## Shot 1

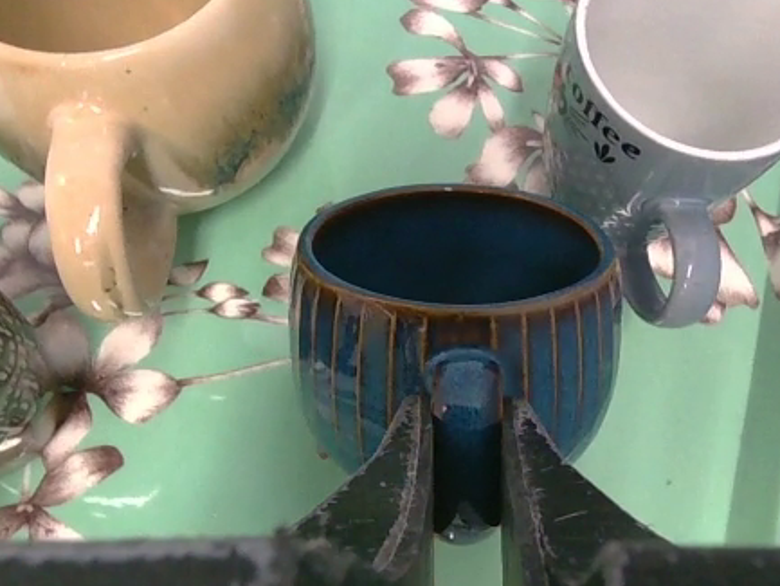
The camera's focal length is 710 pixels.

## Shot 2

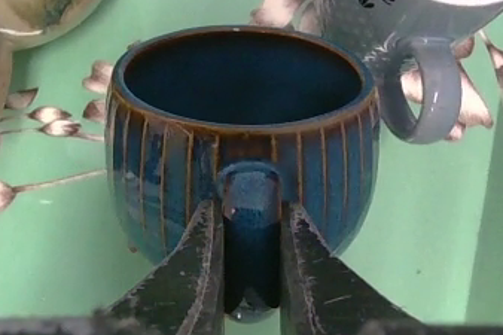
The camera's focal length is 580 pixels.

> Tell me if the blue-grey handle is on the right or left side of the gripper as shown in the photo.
right
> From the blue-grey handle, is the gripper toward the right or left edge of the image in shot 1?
left
